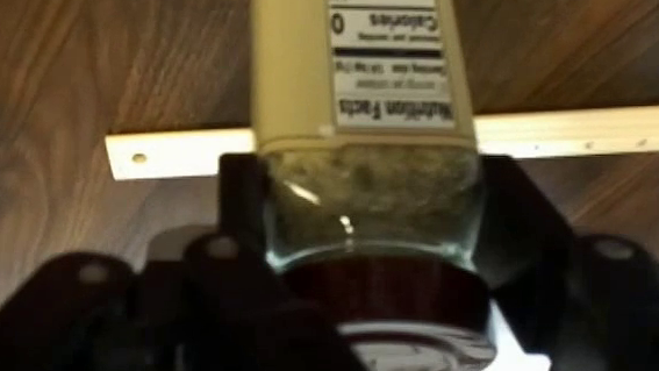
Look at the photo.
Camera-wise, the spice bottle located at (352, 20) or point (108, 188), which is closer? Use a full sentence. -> In the comparison between the spice bottle located at (352, 20) and point (108, 188), the closer to the camera is the spice bottle located at (352, 20).
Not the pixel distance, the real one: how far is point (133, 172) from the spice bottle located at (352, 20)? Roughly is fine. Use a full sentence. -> Taking depth into account, point (133, 172) and the spice bottle located at (352, 20) are 27 centimetres apart.
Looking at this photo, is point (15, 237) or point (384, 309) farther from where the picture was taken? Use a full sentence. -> When point (15, 237) and point (384, 309) are compared by camera distance, the farther is point (15, 237).
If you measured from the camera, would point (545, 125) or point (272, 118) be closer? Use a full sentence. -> Of point (272, 118) and point (545, 125), the one nearer the lens is point (272, 118).
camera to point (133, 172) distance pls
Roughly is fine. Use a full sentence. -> The depth of point (133, 172) is 42 centimetres.
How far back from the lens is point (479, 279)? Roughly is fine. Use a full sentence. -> Seen from the camera, point (479, 279) lies at a depth of 15 centimetres.
